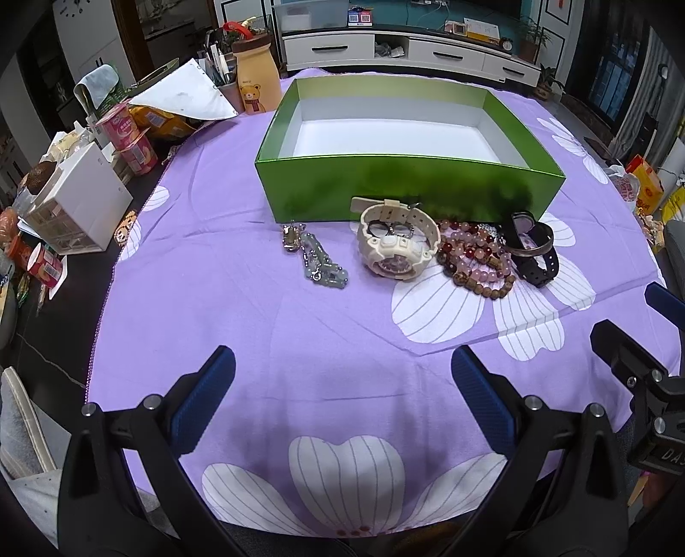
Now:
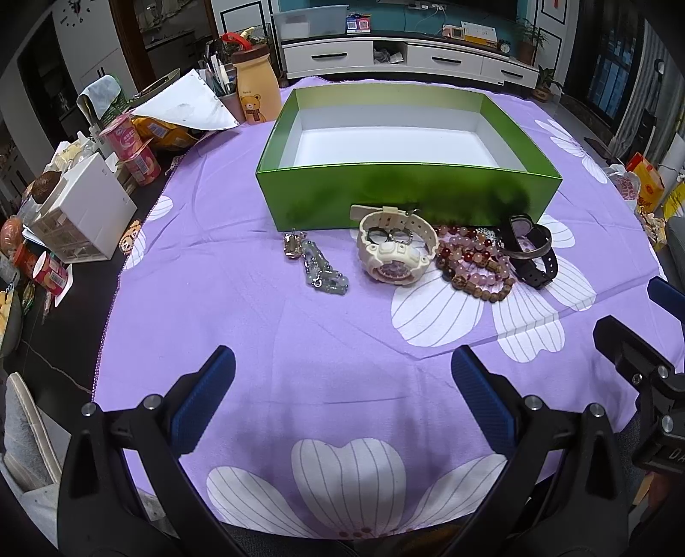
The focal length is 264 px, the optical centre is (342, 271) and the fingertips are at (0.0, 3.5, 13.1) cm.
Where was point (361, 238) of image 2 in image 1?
[362, 231]
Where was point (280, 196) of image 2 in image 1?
[279, 187]
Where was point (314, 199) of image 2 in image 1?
[314, 191]
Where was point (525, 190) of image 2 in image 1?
[528, 187]
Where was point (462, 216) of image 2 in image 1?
[463, 211]
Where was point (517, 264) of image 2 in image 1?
[518, 261]
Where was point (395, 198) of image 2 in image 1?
[396, 191]
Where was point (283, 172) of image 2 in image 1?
[282, 162]
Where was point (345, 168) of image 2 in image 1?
[345, 159]
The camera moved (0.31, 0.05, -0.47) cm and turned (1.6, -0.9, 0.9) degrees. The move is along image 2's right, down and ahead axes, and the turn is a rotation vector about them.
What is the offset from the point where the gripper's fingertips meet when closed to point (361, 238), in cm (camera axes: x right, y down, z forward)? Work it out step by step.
Same point in image 1: (362, 231)
Lens distortion: small
Corrected for the turn = (362, 231) rotated by (-1.6, 0.9, -0.9) degrees = (366, 238)
Disparity in x = 366 − 361 = 5 px, too small to triangulate
Depth ≈ 19.6 cm
Right of the camera = (x − centre x) × depth / focal length = (361 − 342) × 19.6 / 264 = 1.4 cm
Down from the camera = (y − centre y) × depth / focal length = (238 − 271) × 19.6 / 264 = -2.5 cm
Offset = (right, down, depth) − fingertips = (1.4, -2.5, 19.6) − (0.0, 3.5, 13.1) = (1.4, -6.0, 6.5) cm
Would the fingertips close on that exact spot? no
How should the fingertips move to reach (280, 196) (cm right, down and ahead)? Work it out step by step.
Same point in image 1: (279, 187)
Lens distortion: small
Corrected for the turn = (279, 187) rotated by (-1.6, 0.9, -0.9) degrees = (283, 196)
Disparity in x = 283 − 280 = 3 px, too small to triangulate
Depth ≈ 20.8 cm
Right of the camera ≈ -5.1 cm
Down from the camera ≈ -6.2 cm
Offset = (right, down, depth) − fingertips = (-5.1, -6.2, 20.8) − (0.0, 3.5, 13.1) = (-5.1, -9.7, 7.7) cm
Would the fingertips close on that exact spot? no
